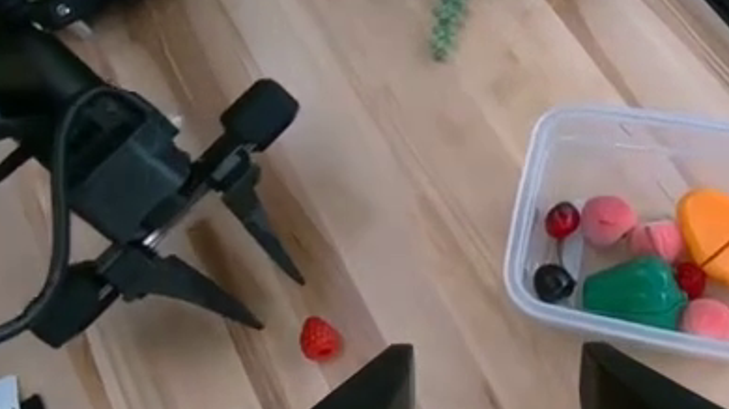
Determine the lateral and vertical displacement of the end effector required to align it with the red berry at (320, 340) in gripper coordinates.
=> 9 cm to the left, 12 cm down
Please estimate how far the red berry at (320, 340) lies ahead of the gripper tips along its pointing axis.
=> 24 cm
